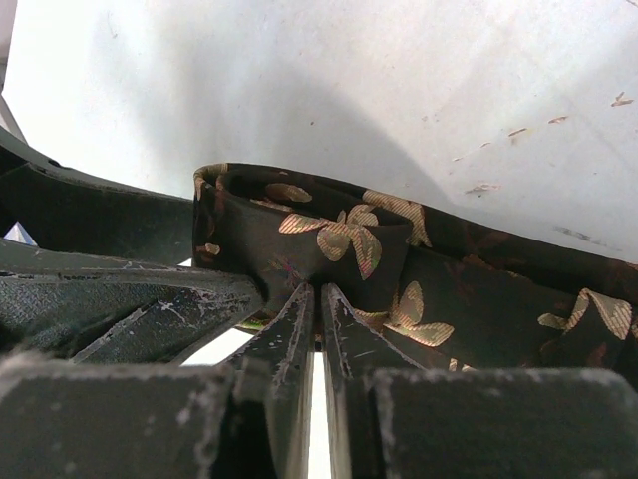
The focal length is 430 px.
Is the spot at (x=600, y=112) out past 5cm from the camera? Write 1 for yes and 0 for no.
1
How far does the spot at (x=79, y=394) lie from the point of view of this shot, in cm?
3cm
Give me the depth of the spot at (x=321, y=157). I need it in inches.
7in
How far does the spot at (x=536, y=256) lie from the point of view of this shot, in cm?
13cm
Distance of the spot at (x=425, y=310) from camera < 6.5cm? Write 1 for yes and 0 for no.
0
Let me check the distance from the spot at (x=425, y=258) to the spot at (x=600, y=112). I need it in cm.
6cm
